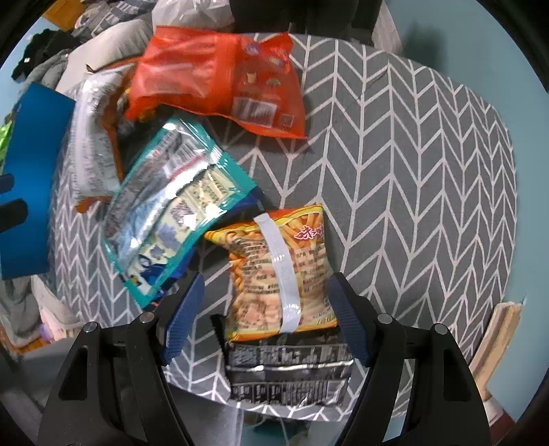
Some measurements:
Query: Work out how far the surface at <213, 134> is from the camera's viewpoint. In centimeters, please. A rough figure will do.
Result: That's 16 cm.
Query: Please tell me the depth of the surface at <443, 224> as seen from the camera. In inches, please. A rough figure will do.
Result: About 5 in from the camera.
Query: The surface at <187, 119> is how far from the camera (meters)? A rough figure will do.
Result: Roughly 0.14 m from the viewpoint.
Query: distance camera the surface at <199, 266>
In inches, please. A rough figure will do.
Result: I'd say 7 in.
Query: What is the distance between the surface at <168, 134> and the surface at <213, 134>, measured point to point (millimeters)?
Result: ~39 mm
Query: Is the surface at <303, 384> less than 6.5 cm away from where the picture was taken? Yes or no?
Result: no
